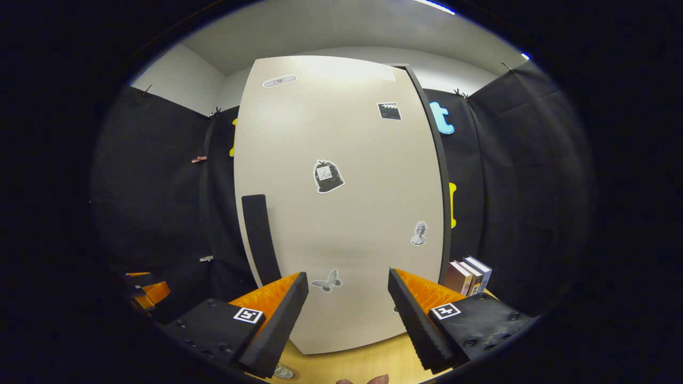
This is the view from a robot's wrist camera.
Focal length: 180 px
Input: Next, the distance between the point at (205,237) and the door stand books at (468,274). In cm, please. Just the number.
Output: 121.2
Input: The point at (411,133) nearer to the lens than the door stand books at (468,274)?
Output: yes
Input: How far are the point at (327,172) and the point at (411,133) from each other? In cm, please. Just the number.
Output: 20.5
